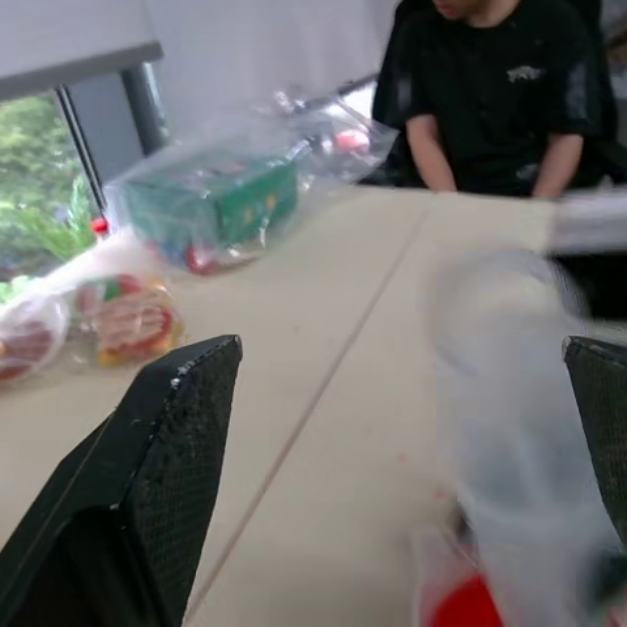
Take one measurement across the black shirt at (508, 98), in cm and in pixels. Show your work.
Real size ~ 40.9 cm
Edges: (399, 112), (597, 88)
Size in the image = sqrt((597 - 399)**2 + (112 - 88)**2) = 199 px
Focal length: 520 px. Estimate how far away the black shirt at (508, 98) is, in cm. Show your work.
Distance from the camera = focal length * real size / size in the image = 520 * 40.9 / 199 = 106.9 cm
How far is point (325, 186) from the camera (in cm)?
72.0
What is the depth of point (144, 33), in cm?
90.9
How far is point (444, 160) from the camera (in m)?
1.14
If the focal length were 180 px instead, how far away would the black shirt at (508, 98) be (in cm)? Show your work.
Distance from the camera = focal length * real size / size in the image = 180 * 40.9 / 199 = 37.0 cm
